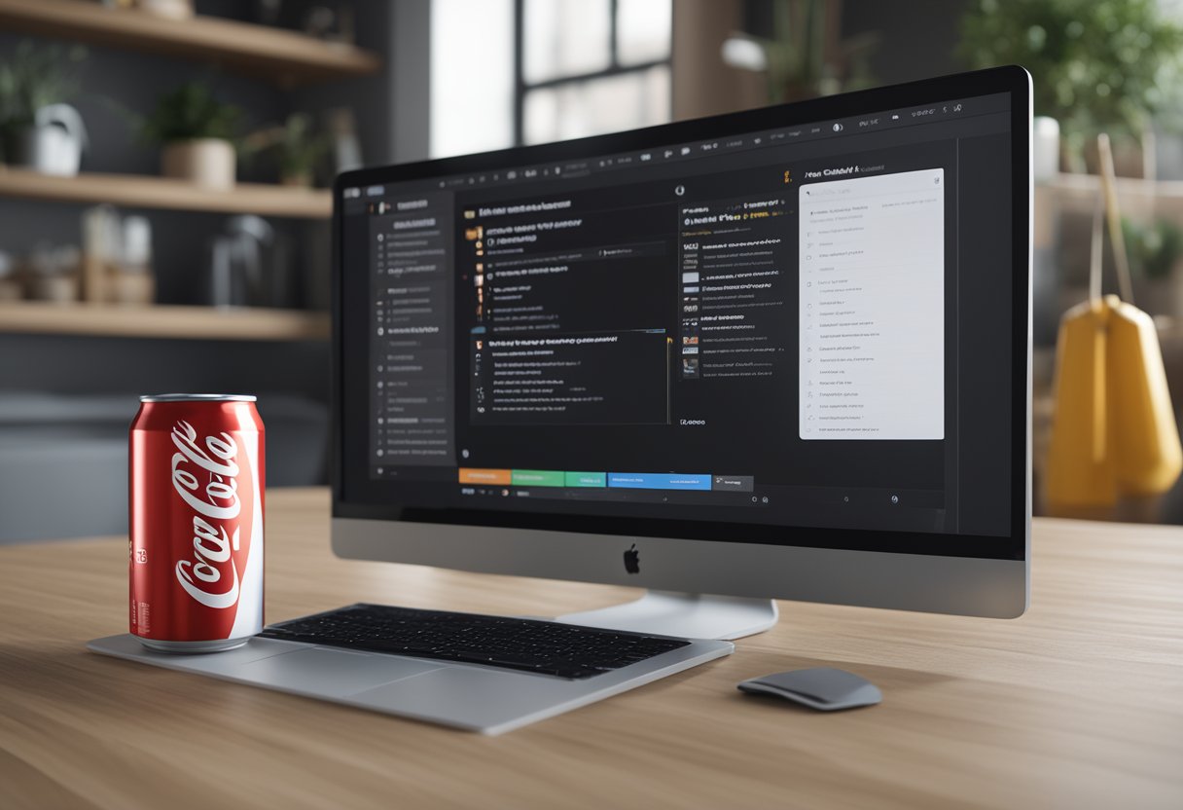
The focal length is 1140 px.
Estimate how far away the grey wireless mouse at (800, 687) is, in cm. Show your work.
Edges: (739, 689), (879, 689)
Physical size ~ 8.4 cm
Apparent size = 879 - 739 = 140 px
Distance from the camera = focal length * physical size / apparent size = 1140 * 8.4 / 140 = 68.4 cm
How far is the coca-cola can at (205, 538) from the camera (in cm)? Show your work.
Edges: (197, 393), (197, 651)
Physical size ~ 17.0 cm
Apparent size = 651 - 393 = 258 px
Distance from the camera = focal length * physical size / apparent size = 1140 * 17.0 / 258 = 75.1 cm
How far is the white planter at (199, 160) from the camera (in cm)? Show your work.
Edges: (161, 164), (236, 164)
Physical size ~ 25.0 cm
Apparent size = 236 - 161 = 75 px
Distance from the camera = focal length * physical size / apparent size = 1140 * 25.0 / 75 = 380.0 cm
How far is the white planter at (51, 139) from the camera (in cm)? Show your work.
Edges: (5, 139), (87, 139)
Physical size ~ 25.4 cm
Apparent size = 87 - 5 = 82 px
Distance from the camera = focal length * physical size / apparent size = 1140 * 25.4 / 82 = 353.1 cm
